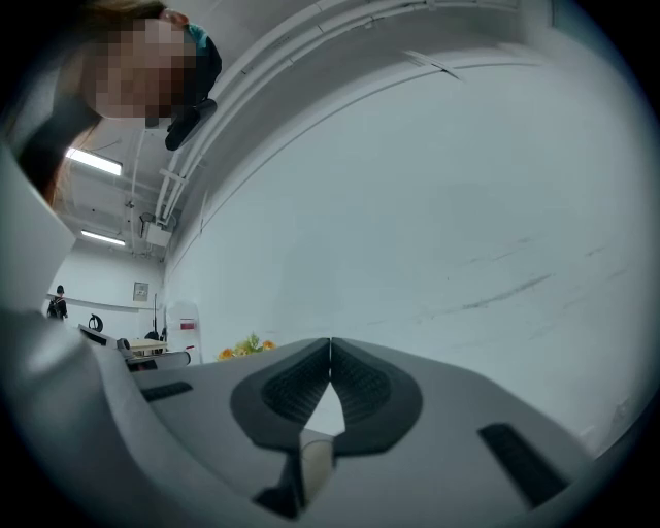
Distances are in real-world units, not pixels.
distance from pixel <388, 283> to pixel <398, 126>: 0.58 m
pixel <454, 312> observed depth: 0.31 m
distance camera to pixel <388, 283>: 0.41 m
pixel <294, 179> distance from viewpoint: 0.68 m
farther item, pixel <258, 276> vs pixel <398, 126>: pixel <258, 276>
